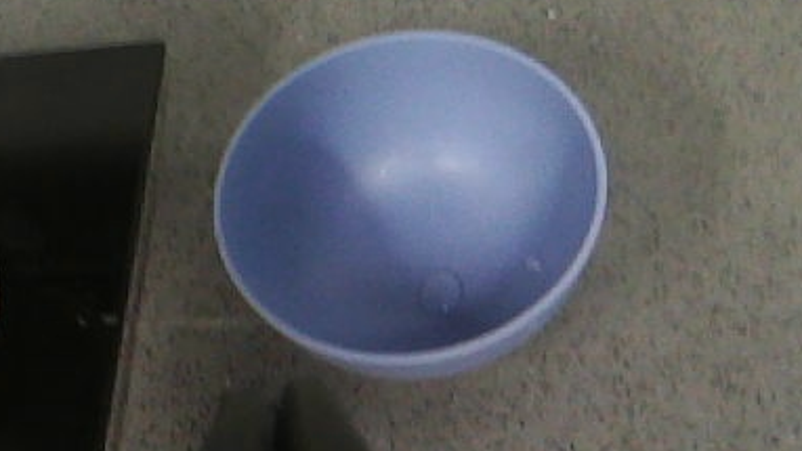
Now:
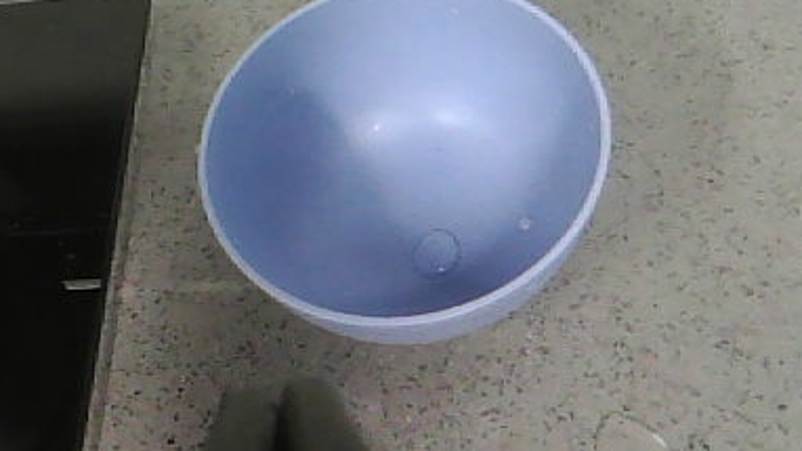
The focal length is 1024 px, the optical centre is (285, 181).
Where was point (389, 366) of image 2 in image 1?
[396, 400]
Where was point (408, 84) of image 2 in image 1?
[413, 131]
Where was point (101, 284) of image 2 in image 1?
[118, 320]
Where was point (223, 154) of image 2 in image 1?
[237, 196]
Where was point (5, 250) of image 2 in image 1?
[24, 289]
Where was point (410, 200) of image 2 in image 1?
[415, 241]
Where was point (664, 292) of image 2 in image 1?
[660, 330]
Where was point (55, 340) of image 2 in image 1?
[73, 376]
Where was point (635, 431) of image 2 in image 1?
out of view
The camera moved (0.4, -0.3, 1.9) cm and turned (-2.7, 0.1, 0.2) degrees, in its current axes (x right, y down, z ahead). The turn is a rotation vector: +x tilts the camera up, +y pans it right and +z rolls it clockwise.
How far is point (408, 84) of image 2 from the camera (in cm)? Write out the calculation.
In image 1: (413, 131)
Lens distortion: small
With the camera's turn undone = (413, 131) rotated by (2.7, -0.1, -0.2) degrees = (411, 82)
Parallax in x = 411 - 408 = 3 px, too small to triangulate
Estimated depth ≈ 43.2 cm
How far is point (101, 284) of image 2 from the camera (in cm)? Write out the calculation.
In image 1: (118, 320)
Lens distortion: small
With the camera's turn undone = (118, 320) rotated by (2.7, -0.1, -0.2) degrees = (117, 272)
Parallax in x = 117 - 101 = 16 px
Pixels from centre = 117 - 285 = -168 px
Depth = (focal length × move right - pixels from centre × move ahead) / parallax = (1024 × 0.4 - (-168) × 1.9) / 16 = (409.6 - (-319.2)) / 16 = 728.8 / 16 = 45.5 cm
